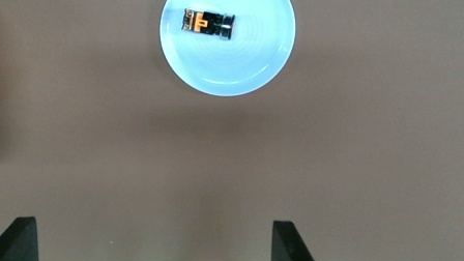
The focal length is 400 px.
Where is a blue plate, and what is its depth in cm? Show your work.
Location: (225, 67)
Opposite edges: (161, 29), (294, 29)
Apparent span = 294 - 161 = 133 px
Real span ≈ 18.2 cm
Depth = focal length * real span / apparent span = 400 * 18.2 / 133 = 54.7 cm
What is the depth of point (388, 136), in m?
0.596
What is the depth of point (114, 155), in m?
0.620
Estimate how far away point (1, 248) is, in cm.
12.5
